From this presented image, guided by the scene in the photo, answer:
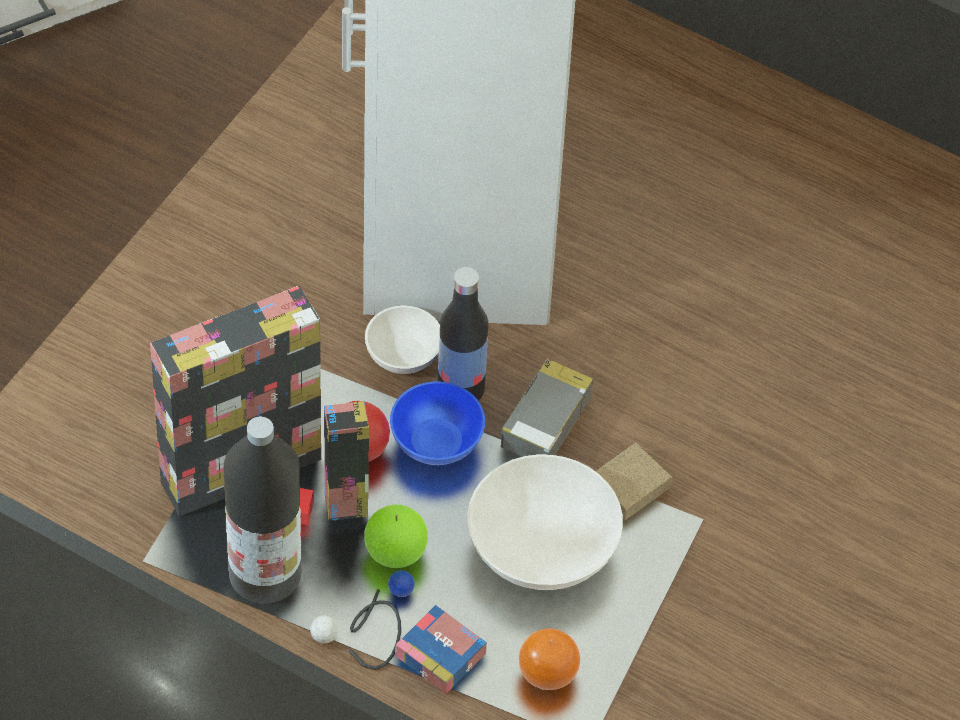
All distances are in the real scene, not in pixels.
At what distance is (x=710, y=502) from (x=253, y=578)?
0.583 meters

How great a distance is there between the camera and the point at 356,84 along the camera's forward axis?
184.99 inches

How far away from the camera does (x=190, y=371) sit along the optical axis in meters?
4.053

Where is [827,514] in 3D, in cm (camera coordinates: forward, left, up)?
(431.8, -43.0, -19.1)

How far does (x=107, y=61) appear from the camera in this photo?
5.743 meters

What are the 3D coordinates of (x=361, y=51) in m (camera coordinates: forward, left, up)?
(4.733, 0.161, 0.419)

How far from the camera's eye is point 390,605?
13.825 feet

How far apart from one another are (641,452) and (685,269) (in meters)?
0.316

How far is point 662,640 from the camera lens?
165.51 inches

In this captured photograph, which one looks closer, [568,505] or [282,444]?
[282,444]

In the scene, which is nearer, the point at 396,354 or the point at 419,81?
the point at 419,81

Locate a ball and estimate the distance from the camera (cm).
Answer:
(401, 583), 420.2 cm

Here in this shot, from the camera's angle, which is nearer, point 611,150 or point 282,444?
point 282,444

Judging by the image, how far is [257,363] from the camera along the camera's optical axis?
13.473 ft

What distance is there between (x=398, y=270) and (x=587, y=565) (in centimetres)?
45.5

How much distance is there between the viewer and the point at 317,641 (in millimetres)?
4171

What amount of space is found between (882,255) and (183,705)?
126.5cm

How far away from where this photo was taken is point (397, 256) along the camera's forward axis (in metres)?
4.364
